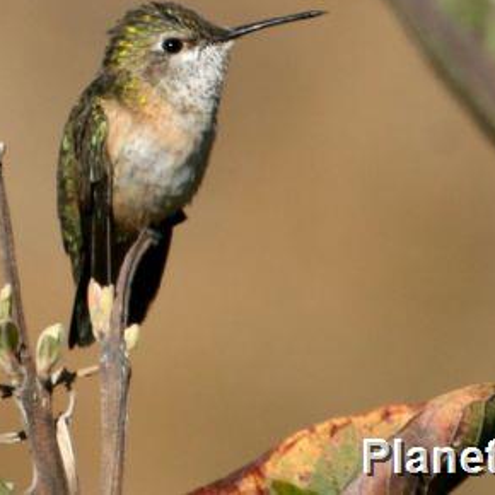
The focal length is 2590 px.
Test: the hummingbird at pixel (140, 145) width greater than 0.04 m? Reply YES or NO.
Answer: NO.
